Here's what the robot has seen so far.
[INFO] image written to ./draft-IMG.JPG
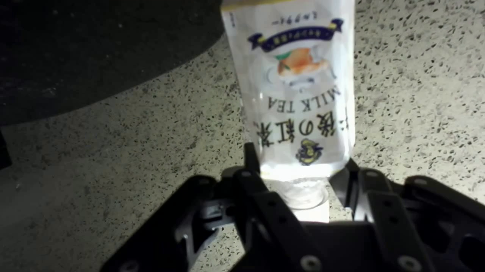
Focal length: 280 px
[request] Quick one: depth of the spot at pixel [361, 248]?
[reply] Close to 8.6 centimetres.
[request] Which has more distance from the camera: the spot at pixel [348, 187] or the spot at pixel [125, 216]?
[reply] It would be the spot at pixel [125, 216].
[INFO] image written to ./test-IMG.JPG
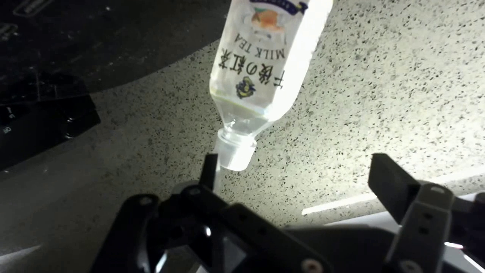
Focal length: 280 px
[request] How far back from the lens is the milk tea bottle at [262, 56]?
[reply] I'd estimate 17.2 centimetres.
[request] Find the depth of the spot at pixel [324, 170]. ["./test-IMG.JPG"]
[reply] Approximately 36.4 centimetres.
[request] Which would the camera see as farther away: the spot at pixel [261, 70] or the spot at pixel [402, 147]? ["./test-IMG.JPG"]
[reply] The spot at pixel [402, 147] is deeper.
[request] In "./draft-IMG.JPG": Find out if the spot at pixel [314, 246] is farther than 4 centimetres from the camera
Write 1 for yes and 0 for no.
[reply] 1
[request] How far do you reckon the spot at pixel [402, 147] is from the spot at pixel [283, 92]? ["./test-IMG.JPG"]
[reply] Somewhere around 22.8 centimetres.
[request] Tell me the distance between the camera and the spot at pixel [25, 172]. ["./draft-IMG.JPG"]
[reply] Its depth is about 34.9 centimetres.
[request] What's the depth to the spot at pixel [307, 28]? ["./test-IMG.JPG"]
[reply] I'd estimate 16.6 centimetres.
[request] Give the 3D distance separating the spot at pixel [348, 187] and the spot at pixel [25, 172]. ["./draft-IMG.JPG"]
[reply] ~38.8 centimetres
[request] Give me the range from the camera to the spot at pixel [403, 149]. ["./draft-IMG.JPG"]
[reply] I'd estimate 23.0 centimetres.
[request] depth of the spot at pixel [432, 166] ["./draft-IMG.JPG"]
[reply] It's 22.7 centimetres away.
